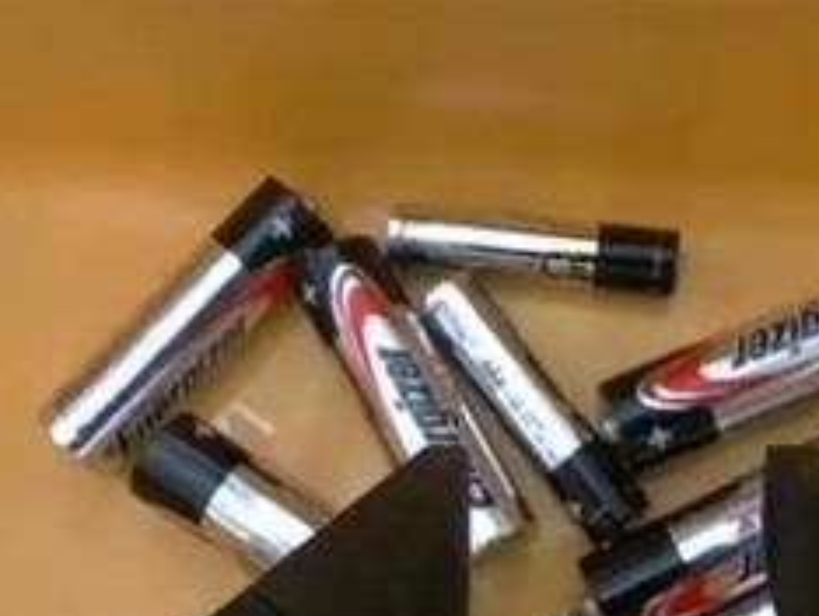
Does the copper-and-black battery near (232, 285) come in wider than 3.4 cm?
no

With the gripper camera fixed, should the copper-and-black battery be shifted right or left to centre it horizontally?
right

